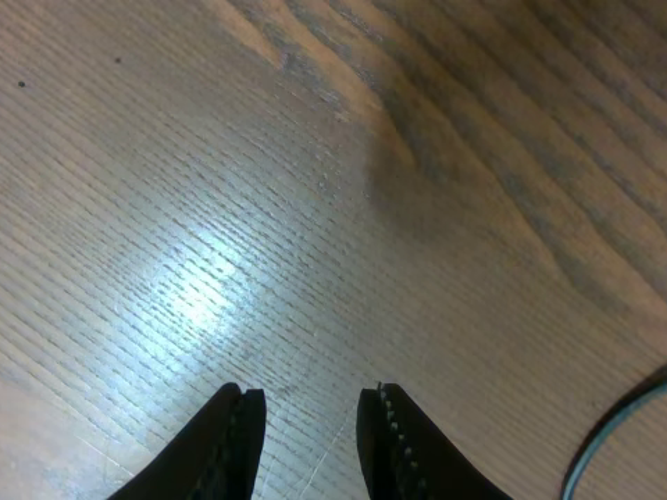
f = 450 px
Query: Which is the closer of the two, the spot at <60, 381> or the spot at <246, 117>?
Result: The spot at <246, 117>
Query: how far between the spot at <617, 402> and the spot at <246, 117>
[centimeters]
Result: About 19.3 centimetres
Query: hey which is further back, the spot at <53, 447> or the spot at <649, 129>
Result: The spot at <53, 447>
